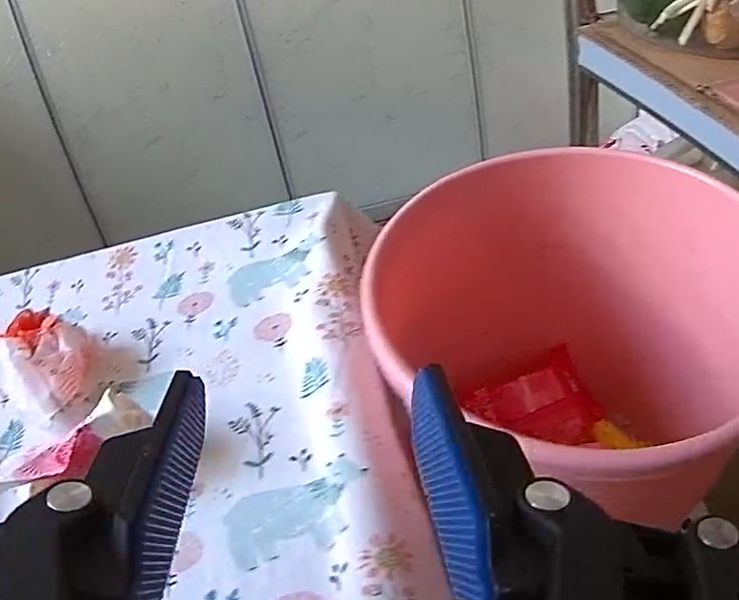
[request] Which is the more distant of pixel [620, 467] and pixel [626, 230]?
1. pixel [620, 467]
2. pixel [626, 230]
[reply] 2. pixel [626, 230]
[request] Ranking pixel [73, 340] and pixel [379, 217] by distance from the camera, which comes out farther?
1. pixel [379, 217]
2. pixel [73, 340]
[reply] 1. pixel [379, 217]
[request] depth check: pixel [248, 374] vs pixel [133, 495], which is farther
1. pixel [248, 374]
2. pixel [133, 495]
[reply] 1. pixel [248, 374]
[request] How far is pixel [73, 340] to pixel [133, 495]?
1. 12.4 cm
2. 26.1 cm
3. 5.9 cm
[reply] 2. 26.1 cm
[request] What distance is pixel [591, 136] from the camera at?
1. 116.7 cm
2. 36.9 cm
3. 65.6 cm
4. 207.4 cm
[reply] 3. 65.6 cm
